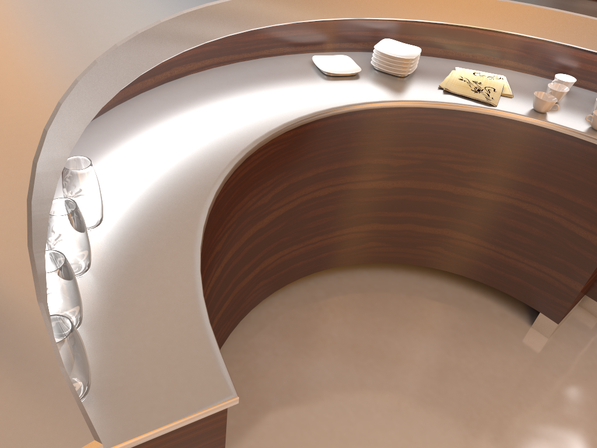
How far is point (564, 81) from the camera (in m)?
1.835
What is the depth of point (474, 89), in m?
1.792
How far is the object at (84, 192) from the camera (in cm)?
97.7
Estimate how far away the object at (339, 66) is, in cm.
178.2
